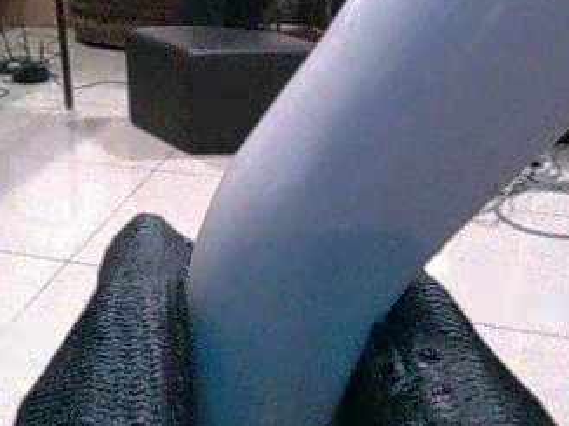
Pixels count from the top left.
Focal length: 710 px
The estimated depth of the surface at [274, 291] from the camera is 7 cm.
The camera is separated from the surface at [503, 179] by 7 cm.
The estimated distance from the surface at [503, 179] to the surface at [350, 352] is 2 cm.
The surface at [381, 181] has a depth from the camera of 7 cm.
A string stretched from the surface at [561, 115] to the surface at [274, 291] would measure 3 cm.
